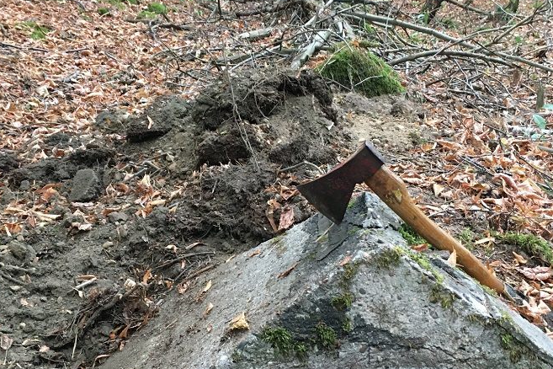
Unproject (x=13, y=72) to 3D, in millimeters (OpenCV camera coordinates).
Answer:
(-2860, -1212, 5928)

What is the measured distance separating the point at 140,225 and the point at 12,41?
4509mm

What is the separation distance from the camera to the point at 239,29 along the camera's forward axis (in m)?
8.11

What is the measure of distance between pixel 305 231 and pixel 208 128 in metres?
1.97

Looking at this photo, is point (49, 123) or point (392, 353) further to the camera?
point (49, 123)

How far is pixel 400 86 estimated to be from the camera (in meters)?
5.30

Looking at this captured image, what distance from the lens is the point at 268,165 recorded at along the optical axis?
3712 mm

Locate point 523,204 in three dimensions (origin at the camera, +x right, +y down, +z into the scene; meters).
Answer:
(1.55, 0.12, 3.32)

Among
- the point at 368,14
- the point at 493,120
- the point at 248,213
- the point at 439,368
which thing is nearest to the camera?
the point at 439,368

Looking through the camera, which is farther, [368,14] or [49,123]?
[368,14]

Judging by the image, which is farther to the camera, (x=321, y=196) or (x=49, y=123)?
(x=49, y=123)

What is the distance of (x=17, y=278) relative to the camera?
125 inches

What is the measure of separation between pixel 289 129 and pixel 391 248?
7.08ft

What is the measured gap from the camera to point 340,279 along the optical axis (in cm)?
201

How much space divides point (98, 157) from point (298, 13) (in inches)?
169

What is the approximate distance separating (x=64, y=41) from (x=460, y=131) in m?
5.28

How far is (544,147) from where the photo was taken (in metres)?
4.29

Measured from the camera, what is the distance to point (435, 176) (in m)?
3.60

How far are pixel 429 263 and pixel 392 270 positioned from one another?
0.57ft

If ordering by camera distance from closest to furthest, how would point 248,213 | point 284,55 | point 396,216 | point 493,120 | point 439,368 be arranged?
point 439,368
point 396,216
point 248,213
point 493,120
point 284,55

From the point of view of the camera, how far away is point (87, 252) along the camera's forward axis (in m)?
3.37

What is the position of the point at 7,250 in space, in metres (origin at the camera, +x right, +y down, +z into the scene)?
(-1.65, 0.41, 3.34)

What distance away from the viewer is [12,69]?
599 centimetres
